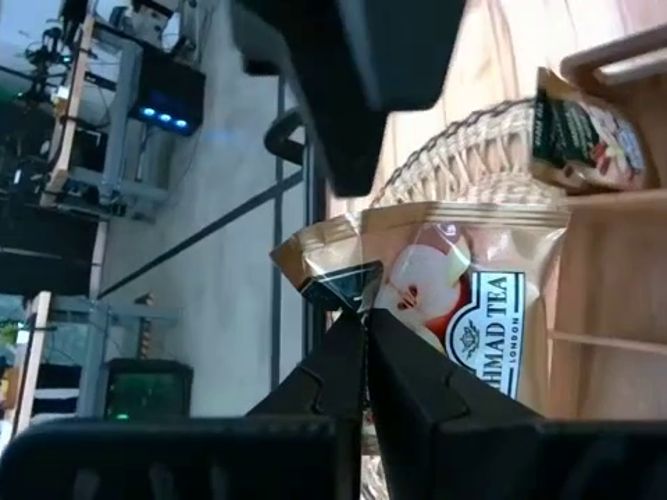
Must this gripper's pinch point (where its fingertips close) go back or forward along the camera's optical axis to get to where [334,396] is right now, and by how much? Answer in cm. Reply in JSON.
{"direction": "back", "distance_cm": 4.5}

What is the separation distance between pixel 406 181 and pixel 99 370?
98.90 inches

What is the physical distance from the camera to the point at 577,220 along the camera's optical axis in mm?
264

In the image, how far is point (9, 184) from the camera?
10.241ft

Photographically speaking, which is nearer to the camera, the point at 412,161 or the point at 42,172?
the point at 412,161

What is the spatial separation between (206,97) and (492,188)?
337.8 cm

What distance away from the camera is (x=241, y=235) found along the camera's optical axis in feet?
8.276

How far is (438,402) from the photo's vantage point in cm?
6.4

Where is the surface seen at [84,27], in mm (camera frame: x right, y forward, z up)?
(-1788, 3178, 1598)

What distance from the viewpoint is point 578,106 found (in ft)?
0.815

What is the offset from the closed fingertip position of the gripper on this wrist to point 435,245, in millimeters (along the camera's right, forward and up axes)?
(16, 1, 21)

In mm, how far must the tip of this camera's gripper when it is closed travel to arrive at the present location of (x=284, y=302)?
1988

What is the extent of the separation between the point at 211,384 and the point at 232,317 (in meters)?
0.402

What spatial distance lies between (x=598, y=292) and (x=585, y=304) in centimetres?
1.0

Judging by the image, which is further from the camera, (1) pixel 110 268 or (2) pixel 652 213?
(1) pixel 110 268

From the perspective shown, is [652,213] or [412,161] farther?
[412,161]

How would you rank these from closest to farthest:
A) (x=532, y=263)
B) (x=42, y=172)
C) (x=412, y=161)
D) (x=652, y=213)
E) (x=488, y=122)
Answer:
1. (x=532, y=263)
2. (x=652, y=213)
3. (x=488, y=122)
4. (x=412, y=161)
5. (x=42, y=172)

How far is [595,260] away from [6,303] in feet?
15.356

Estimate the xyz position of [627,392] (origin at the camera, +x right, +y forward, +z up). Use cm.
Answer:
(16.9, 25.9, -8.2)

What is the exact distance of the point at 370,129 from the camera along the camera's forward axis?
13.0 cm

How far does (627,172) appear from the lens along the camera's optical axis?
0.244 metres

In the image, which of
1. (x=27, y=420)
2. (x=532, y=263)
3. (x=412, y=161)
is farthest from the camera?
(x=27, y=420)

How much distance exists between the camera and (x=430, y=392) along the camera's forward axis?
6.6cm

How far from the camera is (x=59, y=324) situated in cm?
259.2

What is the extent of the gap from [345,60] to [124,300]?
4241 millimetres

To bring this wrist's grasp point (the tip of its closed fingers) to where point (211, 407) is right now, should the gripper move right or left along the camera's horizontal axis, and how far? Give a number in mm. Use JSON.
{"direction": "left", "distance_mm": 674}

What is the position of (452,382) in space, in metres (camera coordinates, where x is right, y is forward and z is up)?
(0.018, 0.069, -0.020)
